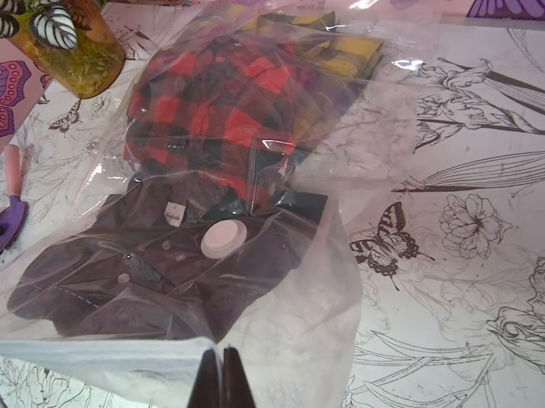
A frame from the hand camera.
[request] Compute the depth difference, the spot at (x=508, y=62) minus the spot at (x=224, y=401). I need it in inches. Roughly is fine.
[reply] It's 12 inches farther away.
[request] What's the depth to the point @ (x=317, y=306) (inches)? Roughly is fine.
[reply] Roughly 13 inches from the viewpoint.
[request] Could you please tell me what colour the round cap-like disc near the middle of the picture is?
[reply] It is a pale, pinkish white.
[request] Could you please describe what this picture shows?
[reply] A clear plastic bag holding dark and checked fabric items lies on a surface patterned with line drawings of flowers and butterflies, with a yellowish container holding striped leaves at the upper left and dark gripper tips at the bottom edge.
